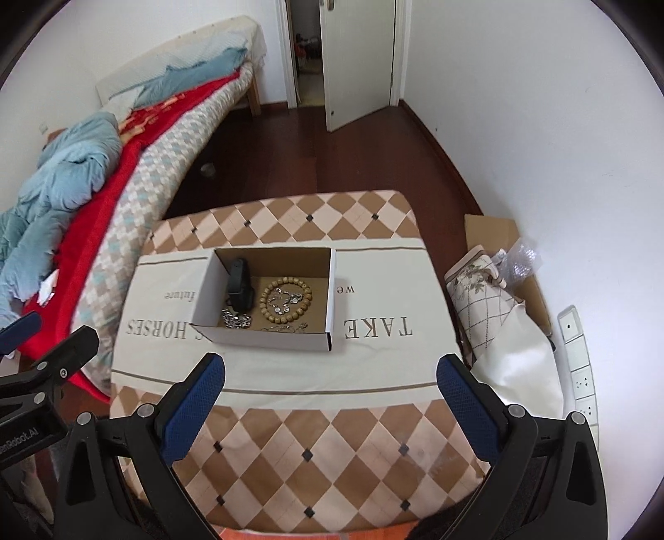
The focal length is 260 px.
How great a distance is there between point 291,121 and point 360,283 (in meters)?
1.76

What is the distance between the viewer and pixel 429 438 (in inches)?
10.49

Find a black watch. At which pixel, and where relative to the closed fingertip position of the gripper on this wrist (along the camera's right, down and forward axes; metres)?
(240, 286), offset (-0.125, -0.030, 0.207)

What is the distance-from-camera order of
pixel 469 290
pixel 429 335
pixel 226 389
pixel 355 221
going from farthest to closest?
pixel 469 290 → pixel 355 221 → pixel 429 335 → pixel 226 389

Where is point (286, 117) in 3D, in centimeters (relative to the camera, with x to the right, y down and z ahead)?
(-34.1, -128.8, 168.5)

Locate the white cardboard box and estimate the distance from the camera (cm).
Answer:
[265,338], 29.9 cm

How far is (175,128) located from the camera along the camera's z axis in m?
0.73

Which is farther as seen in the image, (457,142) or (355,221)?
(457,142)

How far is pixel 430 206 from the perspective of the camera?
3.637ft

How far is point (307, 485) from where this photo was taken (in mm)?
242

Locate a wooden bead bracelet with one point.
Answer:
[286,300]

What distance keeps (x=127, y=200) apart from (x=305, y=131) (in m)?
1.34

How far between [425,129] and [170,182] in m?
1.55

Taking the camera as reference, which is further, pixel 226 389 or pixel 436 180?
pixel 436 180

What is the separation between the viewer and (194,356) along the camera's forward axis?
1.089ft

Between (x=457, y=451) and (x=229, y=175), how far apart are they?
152.7 centimetres

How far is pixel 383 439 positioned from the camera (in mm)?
272

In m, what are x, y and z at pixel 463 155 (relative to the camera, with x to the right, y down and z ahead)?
(0.668, -0.635, 1.051)

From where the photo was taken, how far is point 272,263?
37.1 cm

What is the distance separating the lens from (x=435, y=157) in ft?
4.39
